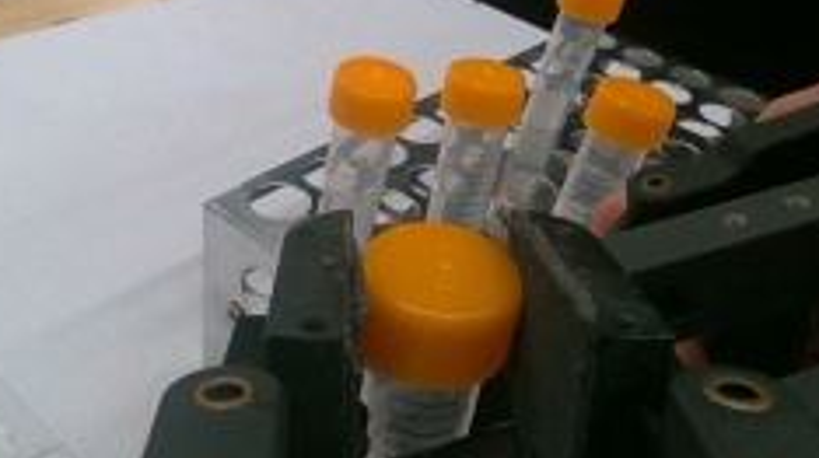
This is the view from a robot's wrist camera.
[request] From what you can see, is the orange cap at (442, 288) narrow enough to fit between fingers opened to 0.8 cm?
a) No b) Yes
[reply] a)
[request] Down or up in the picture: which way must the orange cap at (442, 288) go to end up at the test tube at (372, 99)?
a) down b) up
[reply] b)
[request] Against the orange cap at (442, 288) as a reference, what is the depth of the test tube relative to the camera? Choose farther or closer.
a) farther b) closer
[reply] a)
